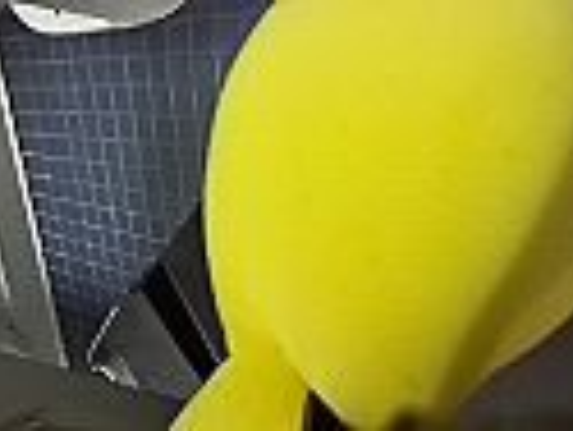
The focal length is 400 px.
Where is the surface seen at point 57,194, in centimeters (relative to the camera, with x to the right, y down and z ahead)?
(-56.5, -5.1, 97.9)

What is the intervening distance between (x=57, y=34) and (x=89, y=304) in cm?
65.4

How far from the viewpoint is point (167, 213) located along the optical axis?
809mm

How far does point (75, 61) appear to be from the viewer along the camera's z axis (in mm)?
816

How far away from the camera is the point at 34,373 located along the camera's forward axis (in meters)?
0.238

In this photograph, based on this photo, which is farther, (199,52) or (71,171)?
(71,171)

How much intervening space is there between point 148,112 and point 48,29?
295mm

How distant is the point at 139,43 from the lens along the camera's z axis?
2.357ft

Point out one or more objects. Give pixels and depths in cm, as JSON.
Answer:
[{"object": "dark blue tiled floor", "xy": [107, 171], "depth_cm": 86.3}]

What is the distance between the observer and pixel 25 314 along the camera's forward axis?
107.8 cm

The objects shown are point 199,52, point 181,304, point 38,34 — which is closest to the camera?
point 181,304

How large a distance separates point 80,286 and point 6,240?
0.216m

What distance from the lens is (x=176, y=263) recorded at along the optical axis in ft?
1.689

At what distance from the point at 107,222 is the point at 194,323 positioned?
1.696ft

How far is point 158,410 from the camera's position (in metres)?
0.265

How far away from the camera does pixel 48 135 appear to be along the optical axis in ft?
3.045

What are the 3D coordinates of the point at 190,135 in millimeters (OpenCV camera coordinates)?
(-173, -144, 718)

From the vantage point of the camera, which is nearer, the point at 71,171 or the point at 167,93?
the point at 167,93
